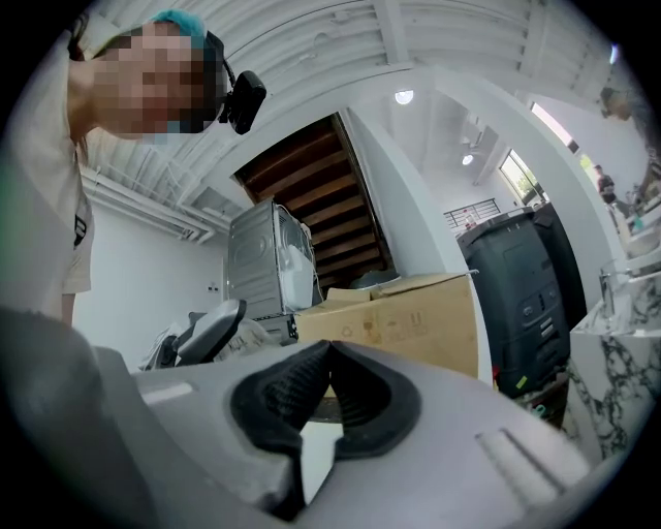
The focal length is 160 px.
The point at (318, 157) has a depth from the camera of 1.52 m.
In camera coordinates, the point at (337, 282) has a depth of 2.58 m.
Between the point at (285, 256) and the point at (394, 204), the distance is 0.87 m.
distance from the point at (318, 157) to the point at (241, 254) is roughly 1.31 m
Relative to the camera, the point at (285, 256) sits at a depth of 1.00 m.
